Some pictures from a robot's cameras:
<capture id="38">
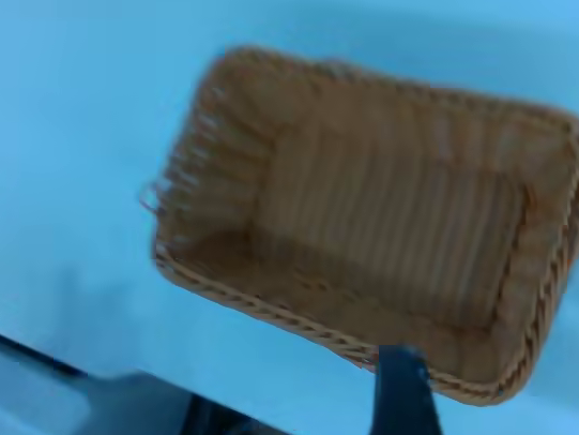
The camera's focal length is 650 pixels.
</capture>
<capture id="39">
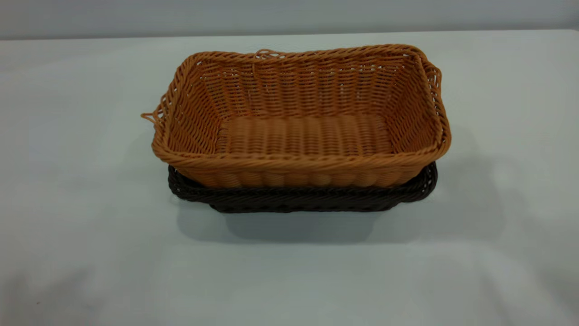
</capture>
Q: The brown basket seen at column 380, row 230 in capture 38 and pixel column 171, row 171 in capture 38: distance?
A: 19.4 cm
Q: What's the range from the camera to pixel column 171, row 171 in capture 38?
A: The camera is 52.6 cm from pixel column 171, row 171 in capture 38.
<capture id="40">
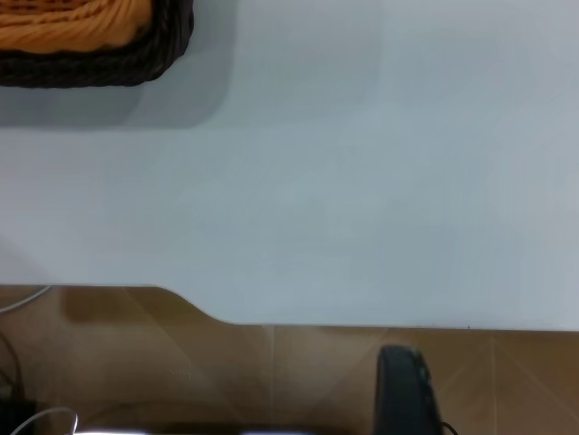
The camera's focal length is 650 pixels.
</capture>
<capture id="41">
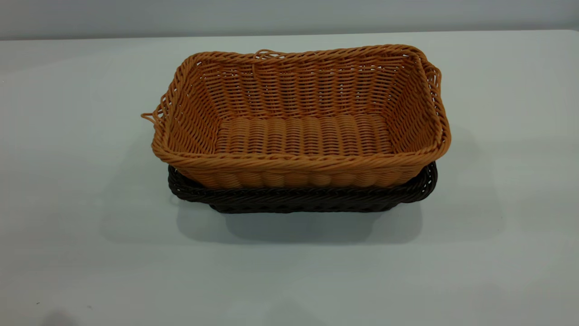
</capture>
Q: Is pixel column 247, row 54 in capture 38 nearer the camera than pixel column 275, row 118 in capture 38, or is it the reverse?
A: It looks like pixel column 247, row 54 in capture 38 is nearer.
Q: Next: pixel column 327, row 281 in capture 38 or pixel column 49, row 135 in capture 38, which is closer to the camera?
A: The closer one is pixel column 327, row 281 in capture 38.
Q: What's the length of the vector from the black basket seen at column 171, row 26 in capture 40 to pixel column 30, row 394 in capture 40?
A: 113.8 cm
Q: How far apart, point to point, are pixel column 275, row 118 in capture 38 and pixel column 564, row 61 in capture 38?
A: Estimated: 25.2 cm.
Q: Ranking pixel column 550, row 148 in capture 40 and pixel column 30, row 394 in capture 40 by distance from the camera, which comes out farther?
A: Pixel column 30, row 394 in capture 40 is more distant.
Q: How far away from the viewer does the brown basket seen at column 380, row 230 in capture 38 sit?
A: Its depth is about 58.7 cm.
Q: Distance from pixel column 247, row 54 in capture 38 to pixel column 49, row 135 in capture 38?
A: Straight line: 35.4 cm.
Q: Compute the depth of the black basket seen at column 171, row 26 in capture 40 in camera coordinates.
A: About 36.7 cm from the camera.
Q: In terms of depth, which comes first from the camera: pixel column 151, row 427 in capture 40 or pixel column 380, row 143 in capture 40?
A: That would be pixel column 380, row 143 in capture 40.
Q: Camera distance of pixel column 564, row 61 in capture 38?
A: Roughly 54.8 cm from the viewpoint.
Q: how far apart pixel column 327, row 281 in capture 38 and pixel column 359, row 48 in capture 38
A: Looks like 22.2 cm.
